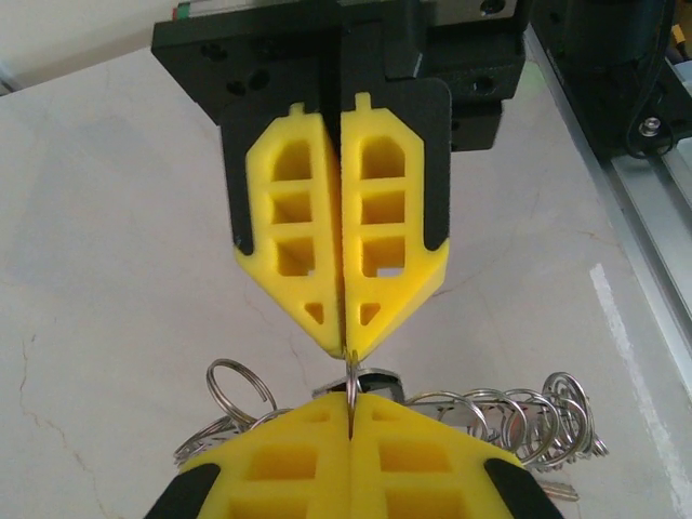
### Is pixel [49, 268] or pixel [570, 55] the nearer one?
Pixel [570, 55] is closer to the camera.

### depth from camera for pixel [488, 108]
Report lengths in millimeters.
137 millimeters or so.

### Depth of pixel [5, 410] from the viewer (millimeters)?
About 347 millimeters.

